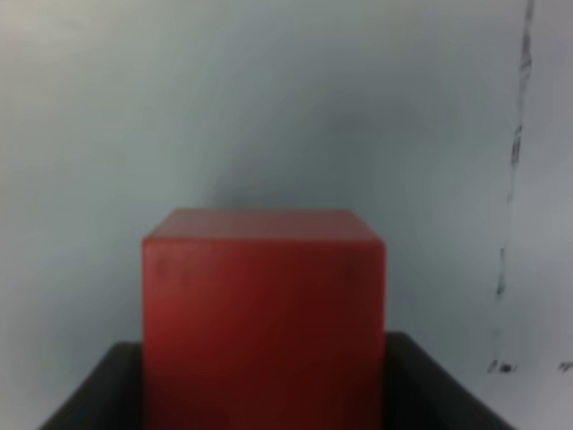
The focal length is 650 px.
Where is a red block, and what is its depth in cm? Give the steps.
Location: (263, 302)
Endpoints: (143, 336), (383, 336)
Apparent size = 383 - 143 = 240 px
Actual size ≈ 4.0 cm
Distance from the camera = focal length · actual size / apparent size = 650 · 4.0 / 240 = 10.8 cm
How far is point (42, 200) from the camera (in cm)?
17.7
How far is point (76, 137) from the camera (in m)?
0.17
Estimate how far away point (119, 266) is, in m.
0.18
